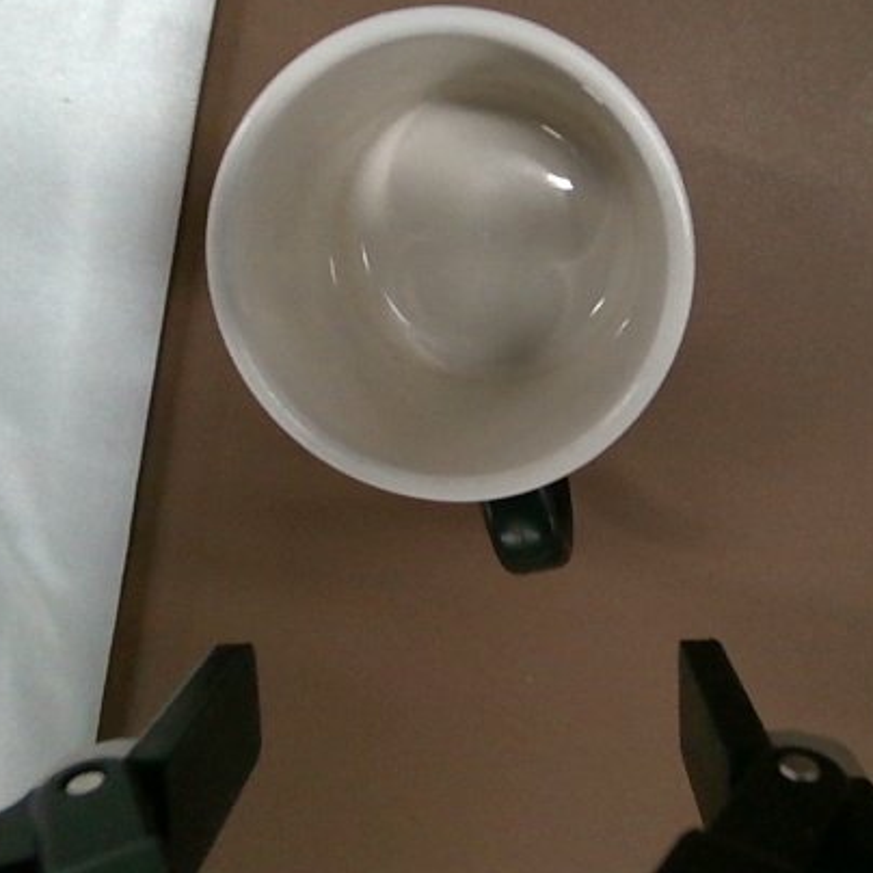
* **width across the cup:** 9.6 cm.
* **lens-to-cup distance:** 24.5 cm.
